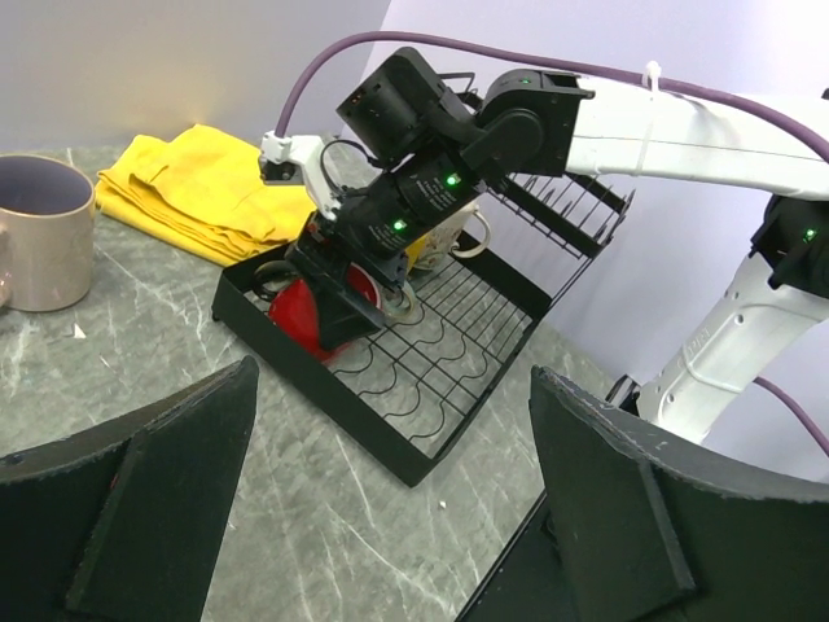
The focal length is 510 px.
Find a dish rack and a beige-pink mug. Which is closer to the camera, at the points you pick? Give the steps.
Dish rack: at (409, 385), depth ≈ 57.8 cm
Beige-pink mug: at (47, 197), depth ≈ 45.3 cm
Comparison: 45.3 < 57.8
Closer to the camera: beige-pink mug
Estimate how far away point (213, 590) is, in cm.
37.2
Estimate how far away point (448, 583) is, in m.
0.456
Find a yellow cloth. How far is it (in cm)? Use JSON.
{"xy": [191, 191], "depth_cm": 63.2}
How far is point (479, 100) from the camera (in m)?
0.697
